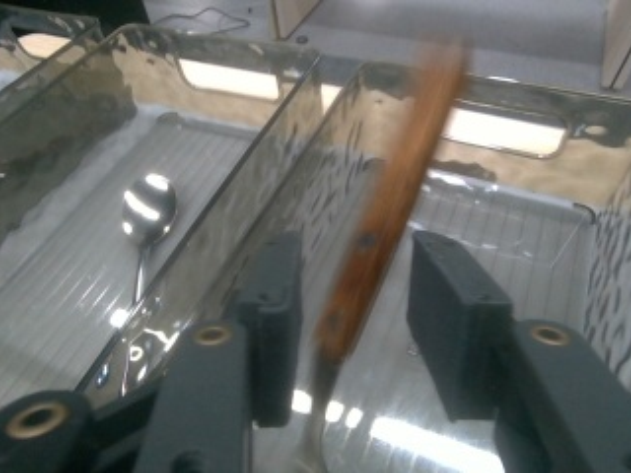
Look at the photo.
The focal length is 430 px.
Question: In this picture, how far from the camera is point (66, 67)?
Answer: 0.293 m

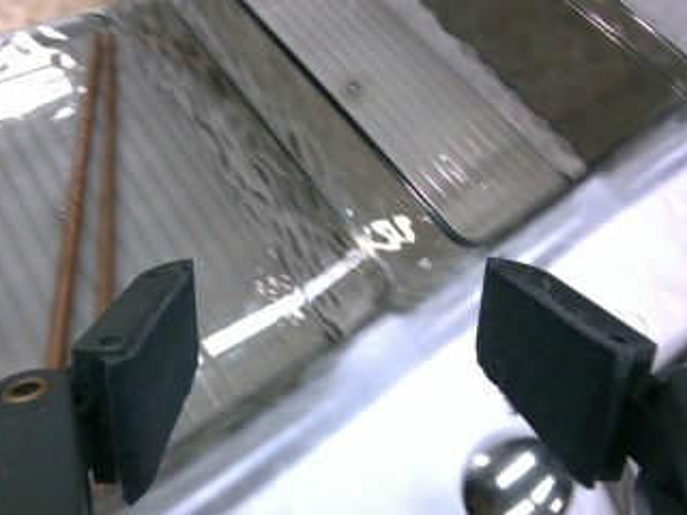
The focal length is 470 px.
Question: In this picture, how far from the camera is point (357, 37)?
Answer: 0.312 m

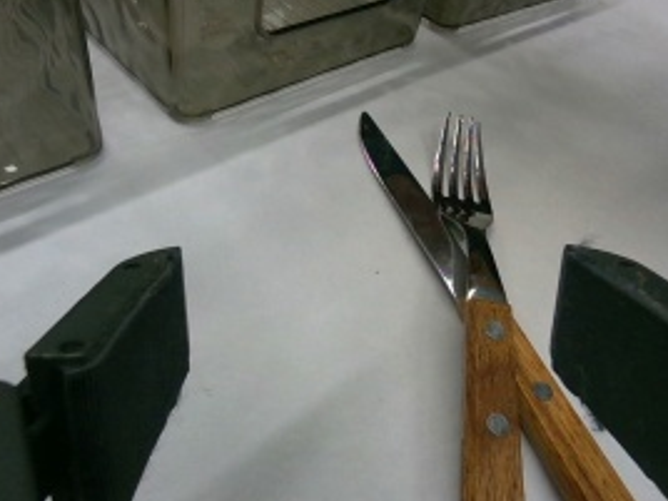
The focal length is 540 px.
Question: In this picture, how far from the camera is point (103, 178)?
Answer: 0.196 m

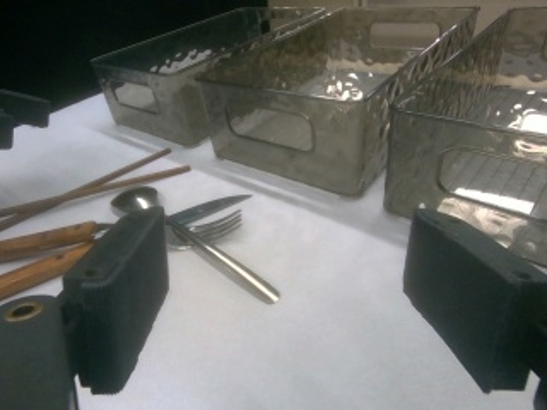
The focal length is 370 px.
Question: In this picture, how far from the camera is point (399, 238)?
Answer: 0.243 m

